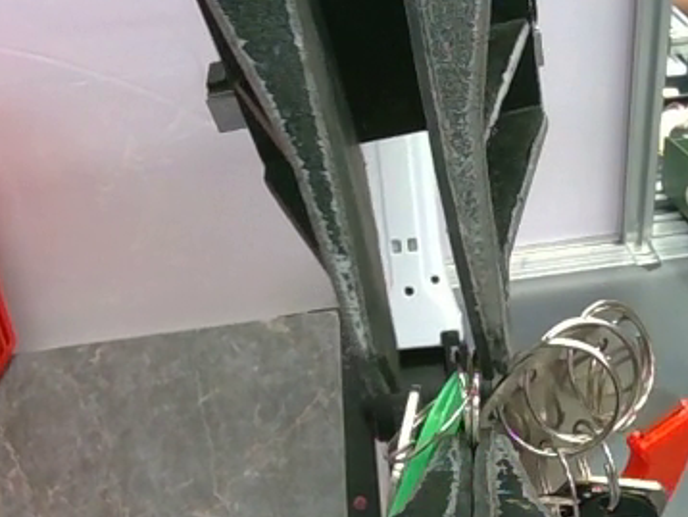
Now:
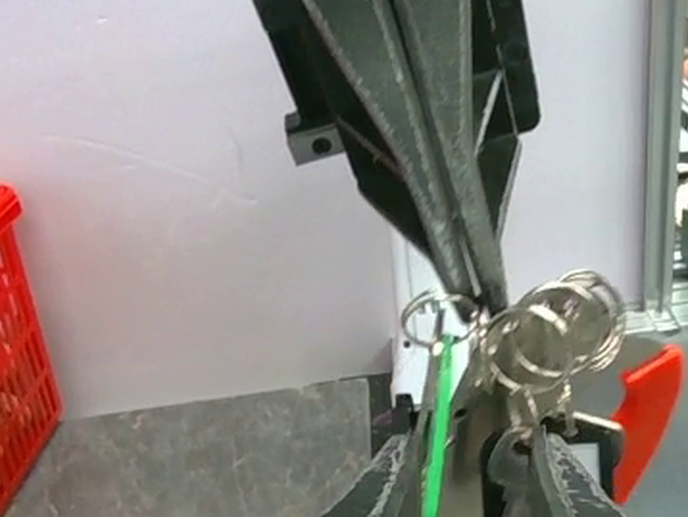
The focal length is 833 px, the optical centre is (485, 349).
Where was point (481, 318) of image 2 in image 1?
moved
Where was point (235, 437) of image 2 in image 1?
[200, 372]
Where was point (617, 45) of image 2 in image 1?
out of view
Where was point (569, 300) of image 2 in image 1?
moved
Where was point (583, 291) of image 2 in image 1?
moved
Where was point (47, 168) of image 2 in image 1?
out of view
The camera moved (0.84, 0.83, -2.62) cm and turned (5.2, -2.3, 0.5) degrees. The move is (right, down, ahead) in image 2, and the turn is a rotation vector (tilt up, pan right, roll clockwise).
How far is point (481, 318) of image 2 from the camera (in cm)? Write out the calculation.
Same point in image 1: it moved, so can't triangulate
Estimated depth ~ 20.0 cm
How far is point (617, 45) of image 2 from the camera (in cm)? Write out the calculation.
Same point in image 1: out of view, so can't triangulate
Estimated depth ~ 77.8 cm
